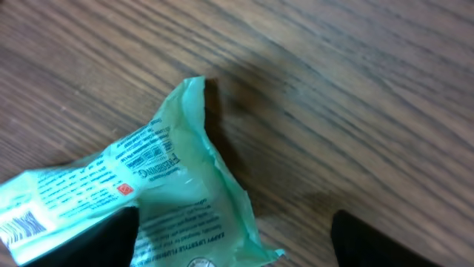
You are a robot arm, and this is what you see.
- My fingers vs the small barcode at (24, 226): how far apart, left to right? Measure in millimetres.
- Left by 90 mm.
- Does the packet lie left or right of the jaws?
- Left.
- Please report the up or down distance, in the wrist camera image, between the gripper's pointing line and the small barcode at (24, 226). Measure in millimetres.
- Down by 8 mm.
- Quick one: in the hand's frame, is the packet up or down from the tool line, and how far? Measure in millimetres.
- Up by 20 mm.
